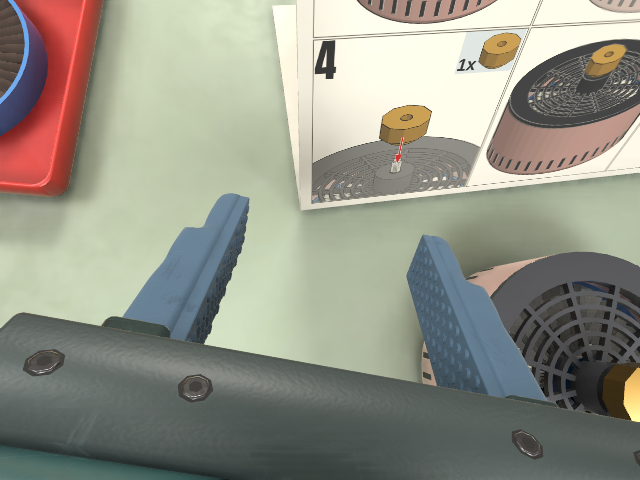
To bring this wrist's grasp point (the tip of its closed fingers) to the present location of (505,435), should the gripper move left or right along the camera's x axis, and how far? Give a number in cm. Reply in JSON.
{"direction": "right", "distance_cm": 2.4}

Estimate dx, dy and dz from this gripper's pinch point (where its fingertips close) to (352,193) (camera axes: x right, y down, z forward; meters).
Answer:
(0.022, -0.037, 0.175)

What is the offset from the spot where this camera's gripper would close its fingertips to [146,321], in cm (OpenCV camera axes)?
(-4.0, 1.7, -7.0)

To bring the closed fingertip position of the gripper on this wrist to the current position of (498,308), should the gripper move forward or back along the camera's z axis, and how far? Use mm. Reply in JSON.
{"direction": "forward", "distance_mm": 98}

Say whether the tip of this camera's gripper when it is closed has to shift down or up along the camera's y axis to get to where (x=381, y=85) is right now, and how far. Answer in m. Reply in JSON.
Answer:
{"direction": "up", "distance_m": 0.098}

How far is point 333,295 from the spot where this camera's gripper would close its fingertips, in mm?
182

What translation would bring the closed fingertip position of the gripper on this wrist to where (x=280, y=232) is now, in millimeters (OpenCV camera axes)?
(-37, -6, 180)

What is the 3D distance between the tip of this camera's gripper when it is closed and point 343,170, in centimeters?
16.3

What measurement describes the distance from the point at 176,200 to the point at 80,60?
13.1 cm

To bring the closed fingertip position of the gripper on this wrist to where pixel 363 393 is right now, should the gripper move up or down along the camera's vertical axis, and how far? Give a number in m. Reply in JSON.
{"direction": "down", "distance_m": 0.025}

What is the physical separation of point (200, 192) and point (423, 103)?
0.186 meters

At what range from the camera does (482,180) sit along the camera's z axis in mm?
343

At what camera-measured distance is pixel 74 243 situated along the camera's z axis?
1.028ft

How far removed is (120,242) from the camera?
0.317 meters

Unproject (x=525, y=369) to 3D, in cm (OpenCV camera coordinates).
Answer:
(4.9, 3.1, 9.6)

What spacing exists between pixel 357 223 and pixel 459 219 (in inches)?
3.58

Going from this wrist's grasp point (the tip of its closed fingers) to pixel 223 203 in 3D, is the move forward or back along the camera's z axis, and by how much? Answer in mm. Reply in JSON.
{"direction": "back", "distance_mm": 18}

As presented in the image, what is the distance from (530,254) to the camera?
353 mm

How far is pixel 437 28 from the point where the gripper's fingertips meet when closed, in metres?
0.161

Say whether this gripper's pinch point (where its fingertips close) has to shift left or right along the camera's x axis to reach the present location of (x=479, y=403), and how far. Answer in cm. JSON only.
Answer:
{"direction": "right", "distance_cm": 2.2}
